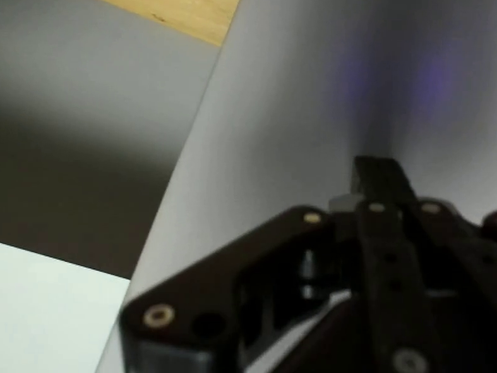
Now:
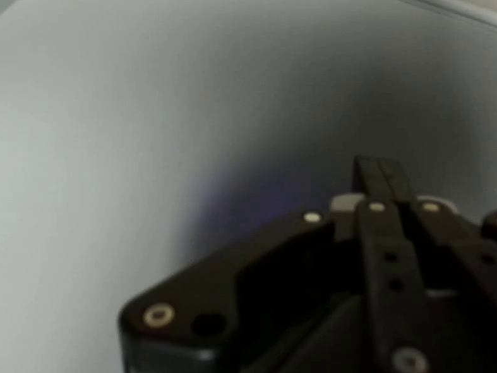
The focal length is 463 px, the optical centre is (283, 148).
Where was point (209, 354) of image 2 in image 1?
on the gripper
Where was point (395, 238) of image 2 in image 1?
on the gripper
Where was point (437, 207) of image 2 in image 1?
on the gripper
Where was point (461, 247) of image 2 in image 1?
on the gripper
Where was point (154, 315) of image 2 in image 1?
on the gripper
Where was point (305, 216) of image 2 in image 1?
on the gripper
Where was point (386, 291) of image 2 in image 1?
on the gripper
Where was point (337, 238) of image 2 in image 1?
on the gripper
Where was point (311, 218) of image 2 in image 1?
on the gripper
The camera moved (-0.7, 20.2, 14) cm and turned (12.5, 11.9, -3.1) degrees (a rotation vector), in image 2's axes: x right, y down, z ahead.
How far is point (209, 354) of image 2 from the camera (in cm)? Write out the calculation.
Match in image 1: it moves with the camera, so can't triangulate
Depth: about 7.8 cm
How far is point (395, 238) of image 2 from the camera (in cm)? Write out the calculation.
Match in image 1: it moves with the camera, so can't triangulate
Depth: about 10.5 cm
